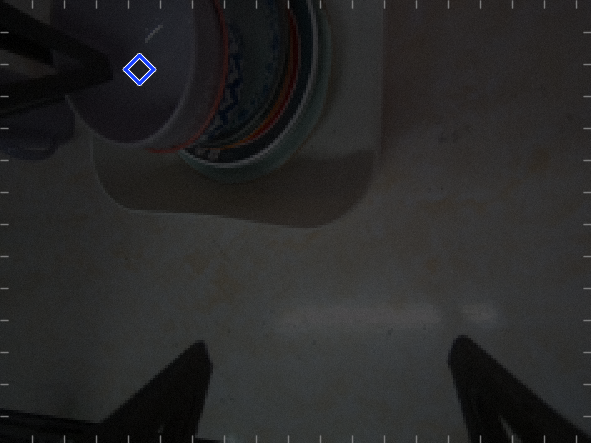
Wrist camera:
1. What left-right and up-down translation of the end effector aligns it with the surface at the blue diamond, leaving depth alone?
13.9 cm to the left, 9.3 cm up
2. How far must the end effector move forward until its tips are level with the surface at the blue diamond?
14.7 cm
